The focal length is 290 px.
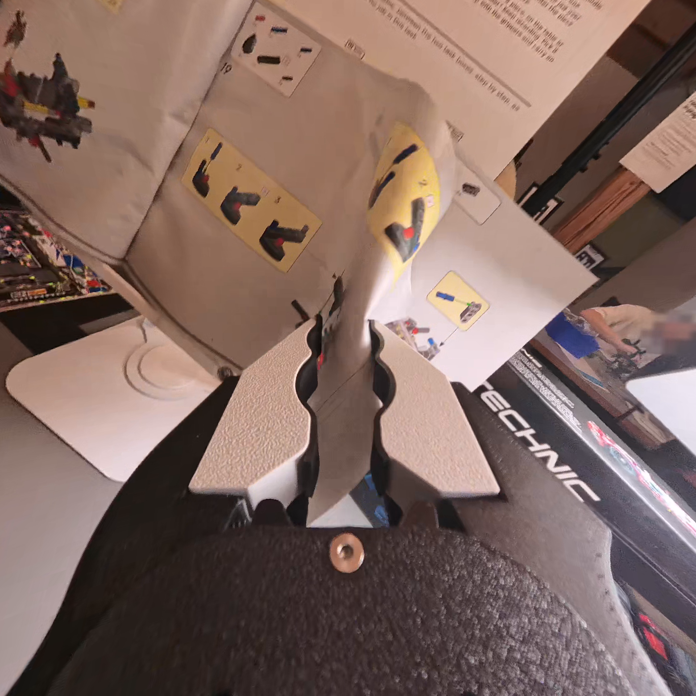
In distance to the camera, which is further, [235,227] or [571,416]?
[571,416]

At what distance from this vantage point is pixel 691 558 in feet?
0.611

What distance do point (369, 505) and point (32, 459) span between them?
12.78 inches

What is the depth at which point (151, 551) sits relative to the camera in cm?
5.3

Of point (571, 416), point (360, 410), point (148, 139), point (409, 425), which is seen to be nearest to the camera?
point (409, 425)

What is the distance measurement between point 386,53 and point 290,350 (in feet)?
0.612

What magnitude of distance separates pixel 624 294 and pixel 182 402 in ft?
17.161

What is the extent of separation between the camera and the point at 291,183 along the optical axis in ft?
0.597

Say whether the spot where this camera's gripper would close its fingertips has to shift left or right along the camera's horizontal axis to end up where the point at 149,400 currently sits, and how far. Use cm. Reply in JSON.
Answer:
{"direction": "left", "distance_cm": 21.6}

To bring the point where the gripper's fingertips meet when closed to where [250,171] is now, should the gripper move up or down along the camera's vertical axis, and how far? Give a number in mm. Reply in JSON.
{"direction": "up", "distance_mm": 97}

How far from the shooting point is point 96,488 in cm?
25.5

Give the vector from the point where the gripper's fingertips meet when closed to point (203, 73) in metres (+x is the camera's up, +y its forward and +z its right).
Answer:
(0.151, 0.024, -0.088)

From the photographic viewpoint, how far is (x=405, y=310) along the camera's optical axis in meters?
0.184

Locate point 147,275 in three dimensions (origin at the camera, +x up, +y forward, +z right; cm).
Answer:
(5.1, 20.6, -14.1)

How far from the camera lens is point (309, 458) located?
0.233 ft

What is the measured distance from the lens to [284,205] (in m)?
0.182

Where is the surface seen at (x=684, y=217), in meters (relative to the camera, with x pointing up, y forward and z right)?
(1.600, 3.586, 4.134)

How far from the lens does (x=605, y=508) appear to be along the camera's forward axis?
0.678ft

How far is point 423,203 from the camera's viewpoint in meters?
0.134

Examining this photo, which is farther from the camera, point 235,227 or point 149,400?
point 149,400

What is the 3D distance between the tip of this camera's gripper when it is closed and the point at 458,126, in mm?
129

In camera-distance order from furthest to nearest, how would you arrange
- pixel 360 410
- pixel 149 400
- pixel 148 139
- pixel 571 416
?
pixel 149 400 > pixel 571 416 > pixel 148 139 > pixel 360 410

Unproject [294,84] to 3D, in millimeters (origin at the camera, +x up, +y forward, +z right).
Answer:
(157, 174, -32)

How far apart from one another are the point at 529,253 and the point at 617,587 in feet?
0.822

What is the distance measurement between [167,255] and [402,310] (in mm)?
166

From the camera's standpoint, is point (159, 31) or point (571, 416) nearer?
point (159, 31)

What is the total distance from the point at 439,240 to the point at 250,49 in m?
0.163
